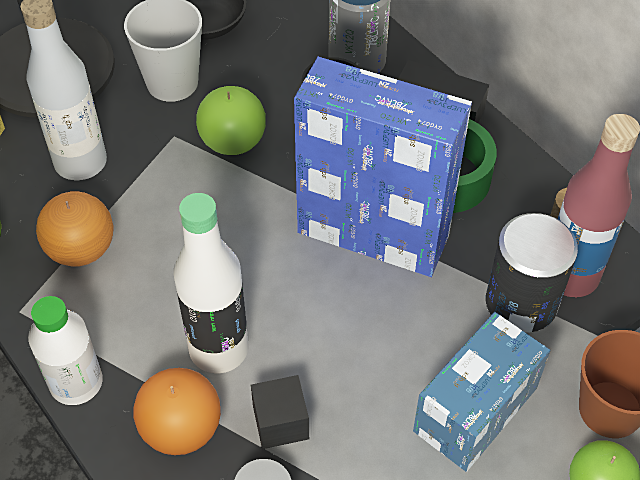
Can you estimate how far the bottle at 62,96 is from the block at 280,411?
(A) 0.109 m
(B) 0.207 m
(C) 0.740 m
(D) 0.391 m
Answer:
D
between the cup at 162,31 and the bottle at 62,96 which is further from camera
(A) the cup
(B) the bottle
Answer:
A
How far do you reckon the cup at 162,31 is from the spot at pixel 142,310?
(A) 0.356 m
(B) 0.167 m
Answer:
A
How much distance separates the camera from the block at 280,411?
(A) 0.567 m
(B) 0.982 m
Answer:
B
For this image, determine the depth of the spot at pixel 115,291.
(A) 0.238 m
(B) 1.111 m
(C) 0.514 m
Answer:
B
